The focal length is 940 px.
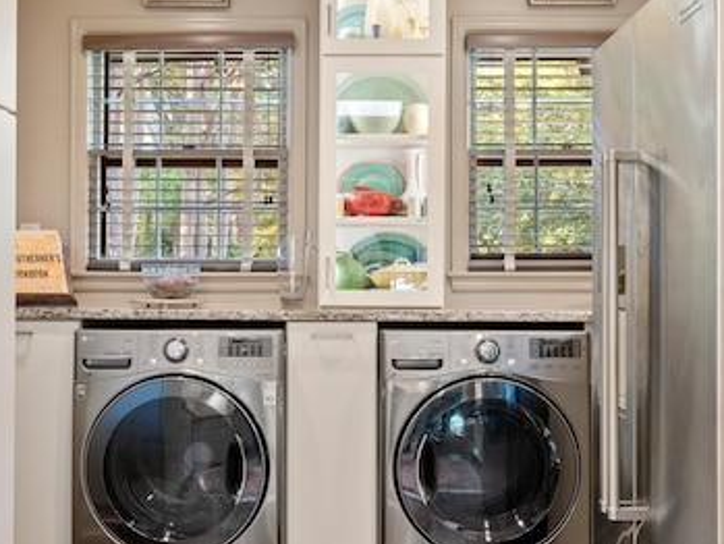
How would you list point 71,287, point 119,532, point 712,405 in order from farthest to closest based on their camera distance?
1. point 71,287
2. point 119,532
3. point 712,405

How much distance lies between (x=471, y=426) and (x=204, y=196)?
152cm

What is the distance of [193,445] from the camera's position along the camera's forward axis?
2.91 meters

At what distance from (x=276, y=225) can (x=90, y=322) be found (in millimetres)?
1007

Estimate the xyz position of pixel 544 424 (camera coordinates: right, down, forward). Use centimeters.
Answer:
(56, 47, 292)

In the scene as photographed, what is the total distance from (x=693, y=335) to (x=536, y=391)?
56.8 inches

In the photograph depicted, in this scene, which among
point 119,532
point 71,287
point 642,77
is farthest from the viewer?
point 71,287

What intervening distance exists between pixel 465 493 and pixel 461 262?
1.09m

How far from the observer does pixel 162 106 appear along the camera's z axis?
3.78 m

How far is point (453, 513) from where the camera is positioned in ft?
9.64

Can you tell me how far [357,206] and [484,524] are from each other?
3.90 feet

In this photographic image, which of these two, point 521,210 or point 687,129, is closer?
point 687,129

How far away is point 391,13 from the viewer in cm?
341

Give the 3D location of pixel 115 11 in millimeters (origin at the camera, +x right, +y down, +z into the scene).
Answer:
(-990, -1043, 3738)

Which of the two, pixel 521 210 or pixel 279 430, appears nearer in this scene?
pixel 279 430

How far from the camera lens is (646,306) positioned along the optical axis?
5.64 feet

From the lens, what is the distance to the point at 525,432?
295 cm

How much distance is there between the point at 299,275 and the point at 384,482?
934mm

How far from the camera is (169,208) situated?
378 centimetres

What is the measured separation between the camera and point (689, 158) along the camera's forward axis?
60.0 inches

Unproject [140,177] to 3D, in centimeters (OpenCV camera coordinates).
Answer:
(-90, -38, 377)

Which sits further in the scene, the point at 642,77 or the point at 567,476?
the point at 567,476

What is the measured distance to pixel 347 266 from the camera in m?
3.40
